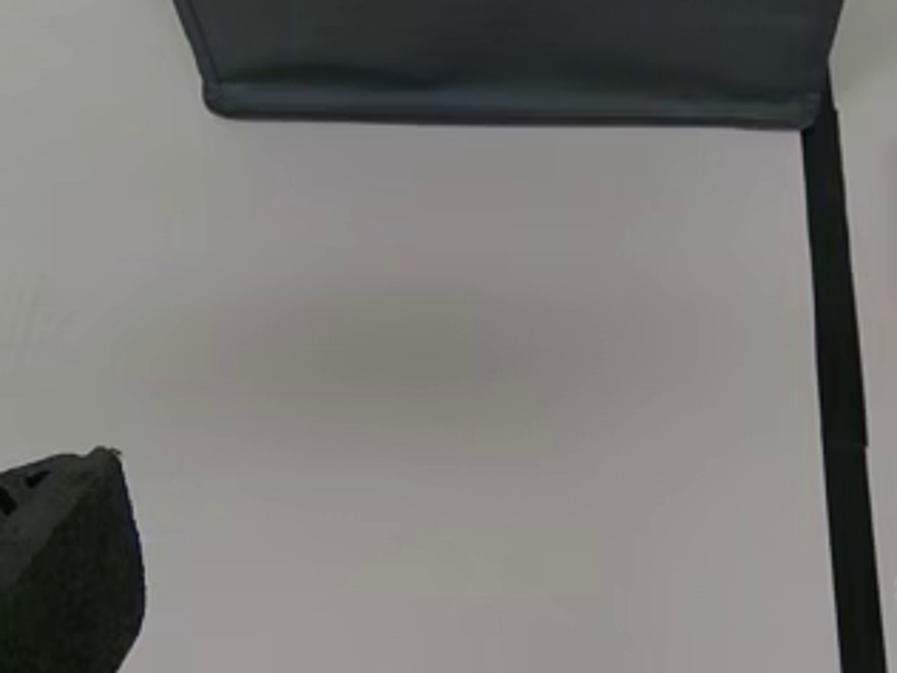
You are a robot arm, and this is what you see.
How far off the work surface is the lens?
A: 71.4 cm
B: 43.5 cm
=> B: 43.5 cm
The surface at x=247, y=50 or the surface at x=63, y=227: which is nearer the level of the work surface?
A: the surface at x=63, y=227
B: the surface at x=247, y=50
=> A: the surface at x=63, y=227
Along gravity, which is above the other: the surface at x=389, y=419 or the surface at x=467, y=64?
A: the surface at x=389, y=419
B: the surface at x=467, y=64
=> B: the surface at x=467, y=64
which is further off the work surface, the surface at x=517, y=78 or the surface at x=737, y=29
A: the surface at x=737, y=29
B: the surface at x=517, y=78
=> A: the surface at x=737, y=29
